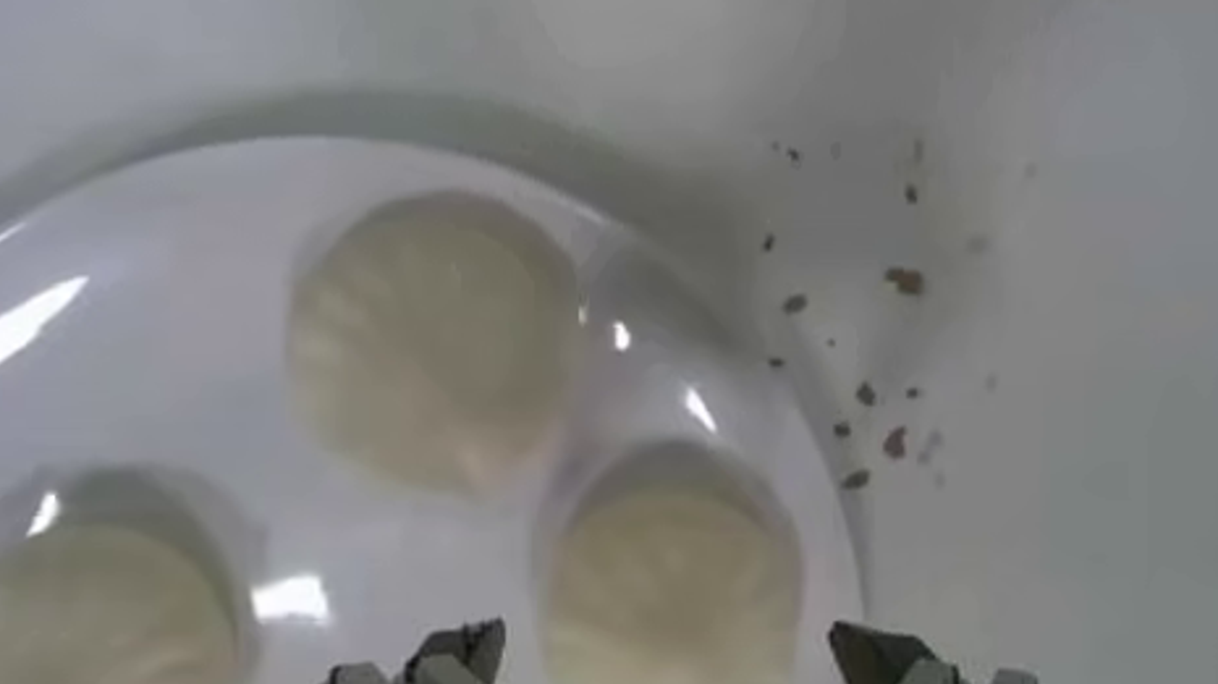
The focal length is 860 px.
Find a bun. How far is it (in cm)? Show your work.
Position in the image: (669, 588)
Edges: (548, 601), (800, 601)
Size in pixels = 800 - 548 = 252 px
True size ≈ 8.4 cm
Depth = focal length × true size / size in pixels = 860 × 8.4 / 252 = 28.7 cm
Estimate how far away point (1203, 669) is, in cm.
32.4
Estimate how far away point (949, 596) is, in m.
0.30
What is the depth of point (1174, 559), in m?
0.32
